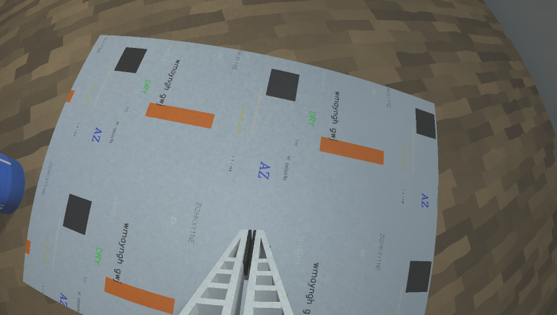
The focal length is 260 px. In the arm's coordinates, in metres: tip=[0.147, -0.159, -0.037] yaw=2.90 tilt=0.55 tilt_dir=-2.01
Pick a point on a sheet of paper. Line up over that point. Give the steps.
Sheet of paper: pixel (226, 167)
Going straight down, the gripper lands at: (250, 235)
Error right in the picture ≈ -0.016 m
Error up in the picture ≈ 0.040 m
Picture right, in the arm's axes = (cos(yaw), sin(yaw)) = (cos(2.90), sin(2.90)) = (-0.971, 0.239)
Picture up, in the arm's axes = (-sin(yaw), cos(yaw)) = (-0.239, -0.971)
Move = error right * picture right + error up * picture up = -0.016 * (-0.971, 0.239) + 0.040 * (-0.239, -0.971) = (0.006, -0.043) m
New position = tip + move = (0.147, -0.159) + (0.006, -0.043) = (0.153, -0.202) m
Distance to move = sqrt(0.006^2 + (-0.043)^2) = 0.043 m
Lined up before the move (within 0.02 m)? 0.043 >= 0.02, so no
